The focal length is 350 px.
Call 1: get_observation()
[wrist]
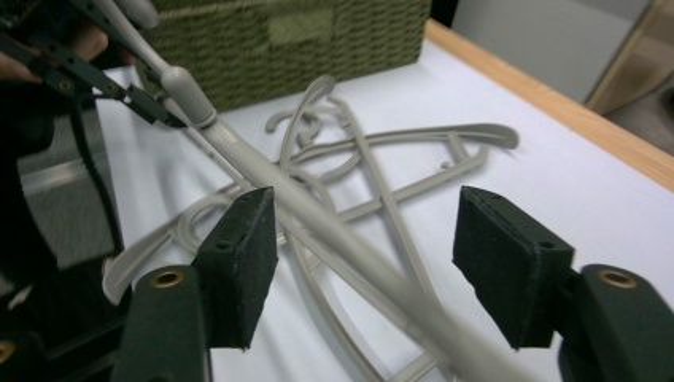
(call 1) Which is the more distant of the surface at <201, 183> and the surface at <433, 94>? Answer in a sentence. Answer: Comparing the surface at <433, 94> and the surface at <201, 183>, the more distant object is the surface at <433, 94>.
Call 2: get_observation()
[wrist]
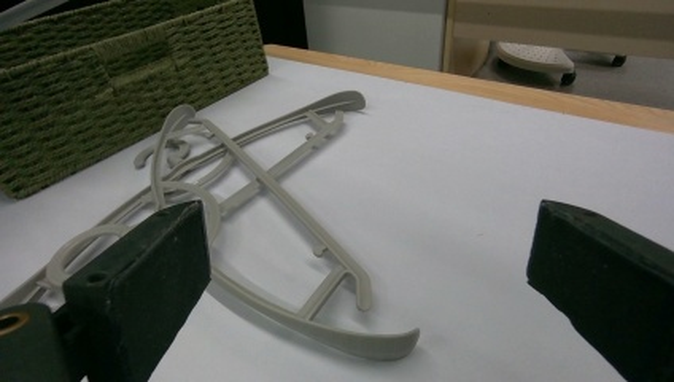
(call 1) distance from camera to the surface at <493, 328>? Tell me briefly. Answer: The surface at <493, 328> is at a depth of 0.258m.
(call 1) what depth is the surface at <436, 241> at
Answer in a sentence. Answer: From where the picture was taken, the surface at <436, 241> is about 0.309m away.
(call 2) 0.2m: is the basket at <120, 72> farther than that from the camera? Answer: Yes.
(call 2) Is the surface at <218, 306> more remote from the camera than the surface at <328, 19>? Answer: No.
